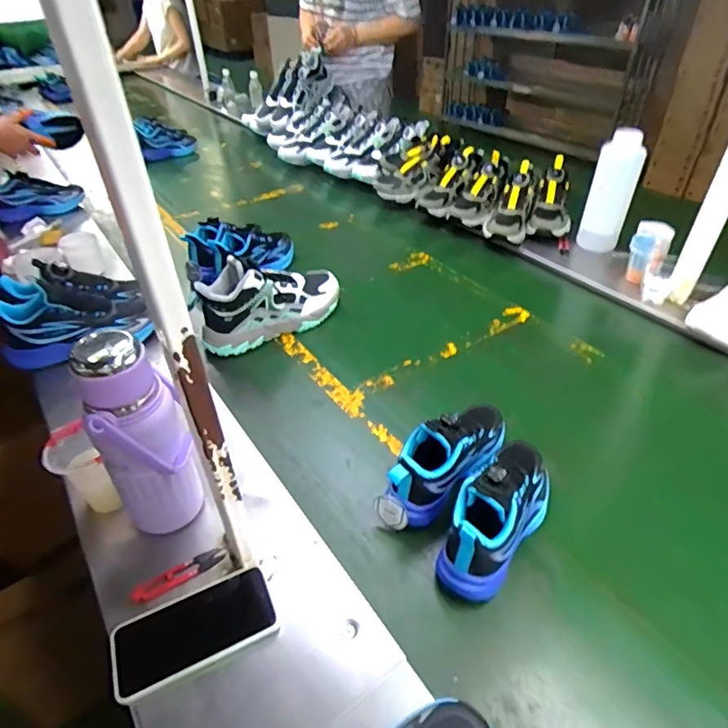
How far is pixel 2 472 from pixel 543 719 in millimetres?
1150

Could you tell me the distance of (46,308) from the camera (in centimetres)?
83.6

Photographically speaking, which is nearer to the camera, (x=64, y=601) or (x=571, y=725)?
(x=571, y=725)

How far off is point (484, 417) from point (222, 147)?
1.872 m

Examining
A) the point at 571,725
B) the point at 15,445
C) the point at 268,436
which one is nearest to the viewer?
the point at 571,725

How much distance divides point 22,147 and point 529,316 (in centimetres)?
153.5

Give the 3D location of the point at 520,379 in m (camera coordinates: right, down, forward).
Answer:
(0.273, 0.028, 0.860)

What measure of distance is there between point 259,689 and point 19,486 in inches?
36.73

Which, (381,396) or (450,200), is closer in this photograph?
(381,396)

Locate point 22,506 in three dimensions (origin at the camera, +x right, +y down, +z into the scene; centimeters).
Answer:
(-79.2, 33.0, 114.2)

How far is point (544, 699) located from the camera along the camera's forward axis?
0.487 metres

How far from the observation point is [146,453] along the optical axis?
1.695 ft

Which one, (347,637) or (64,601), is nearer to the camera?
(347,637)

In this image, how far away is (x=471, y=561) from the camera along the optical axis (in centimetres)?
51.7

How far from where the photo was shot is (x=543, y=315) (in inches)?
52.04

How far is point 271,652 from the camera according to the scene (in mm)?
510

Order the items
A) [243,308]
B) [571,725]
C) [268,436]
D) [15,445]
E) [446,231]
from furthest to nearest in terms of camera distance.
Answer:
[446,231]
[15,445]
[243,308]
[268,436]
[571,725]

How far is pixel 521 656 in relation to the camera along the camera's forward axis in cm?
51.9

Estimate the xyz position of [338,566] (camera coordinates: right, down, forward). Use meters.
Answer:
(-0.030, 0.239, 0.579)

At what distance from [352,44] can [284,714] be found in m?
2.085

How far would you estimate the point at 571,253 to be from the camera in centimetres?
121.8

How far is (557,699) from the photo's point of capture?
488 mm

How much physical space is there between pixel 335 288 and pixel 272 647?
0.682 m
